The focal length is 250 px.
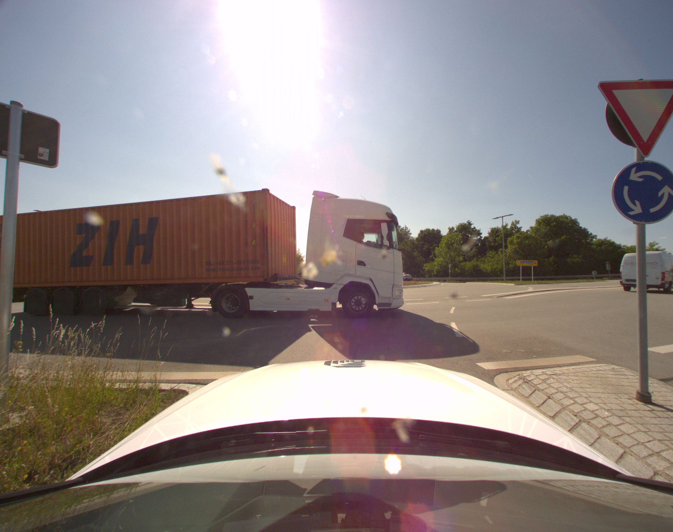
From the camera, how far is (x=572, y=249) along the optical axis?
49.2 metres

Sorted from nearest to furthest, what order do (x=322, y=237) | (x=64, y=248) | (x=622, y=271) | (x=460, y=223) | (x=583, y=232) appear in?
(x=322, y=237) → (x=64, y=248) → (x=622, y=271) → (x=583, y=232) → (x=460, y=223)

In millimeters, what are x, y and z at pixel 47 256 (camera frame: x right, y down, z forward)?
(-11193, -293, 9610)

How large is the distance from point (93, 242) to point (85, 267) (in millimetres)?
999

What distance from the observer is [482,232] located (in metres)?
60.3

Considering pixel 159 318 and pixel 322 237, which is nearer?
pixel 322 237

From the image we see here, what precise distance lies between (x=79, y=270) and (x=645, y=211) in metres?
14.5

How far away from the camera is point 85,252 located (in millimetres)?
9336

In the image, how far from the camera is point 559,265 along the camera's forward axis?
4697 centimetres

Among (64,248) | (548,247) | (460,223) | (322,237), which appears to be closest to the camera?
(322,237)

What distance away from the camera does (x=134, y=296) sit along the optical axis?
8871 millimetres

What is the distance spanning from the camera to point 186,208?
8436 mm

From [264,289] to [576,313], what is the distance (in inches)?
389

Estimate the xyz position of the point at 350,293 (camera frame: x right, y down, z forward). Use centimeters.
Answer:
(30, 86, 766)

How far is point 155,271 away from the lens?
28.5 feet

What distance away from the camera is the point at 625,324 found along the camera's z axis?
6.41 metres

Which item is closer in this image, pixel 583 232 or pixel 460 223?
pixel 583 232

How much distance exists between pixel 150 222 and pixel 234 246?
3298 mm

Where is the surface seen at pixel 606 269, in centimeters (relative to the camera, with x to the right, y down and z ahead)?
(4728, 92, 4485)

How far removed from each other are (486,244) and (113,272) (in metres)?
66.0

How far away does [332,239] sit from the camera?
7741 mm

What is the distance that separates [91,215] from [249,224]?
21.3ft

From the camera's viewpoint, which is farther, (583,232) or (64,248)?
(583,232)
